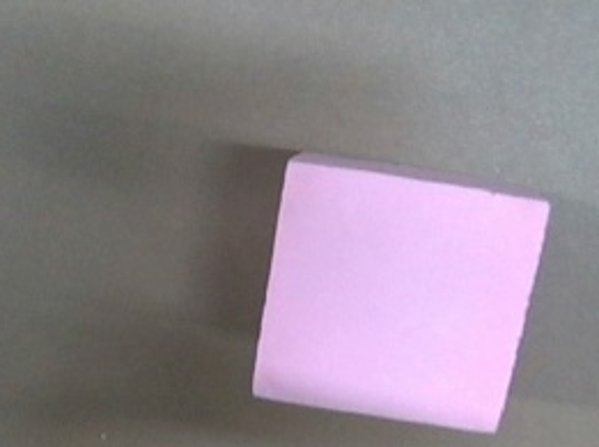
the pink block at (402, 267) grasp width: 6.1 cm
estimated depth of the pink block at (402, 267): 21.3 cm
